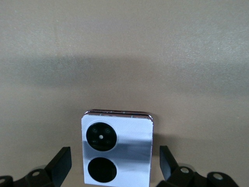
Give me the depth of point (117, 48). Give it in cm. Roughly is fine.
15 cm.
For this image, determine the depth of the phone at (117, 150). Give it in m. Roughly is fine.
0.15 m.
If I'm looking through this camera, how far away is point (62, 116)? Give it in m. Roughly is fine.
0.17 m.
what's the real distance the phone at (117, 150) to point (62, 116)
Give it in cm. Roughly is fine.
7 cm.
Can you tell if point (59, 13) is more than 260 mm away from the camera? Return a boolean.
False
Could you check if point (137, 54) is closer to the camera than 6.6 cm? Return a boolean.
False
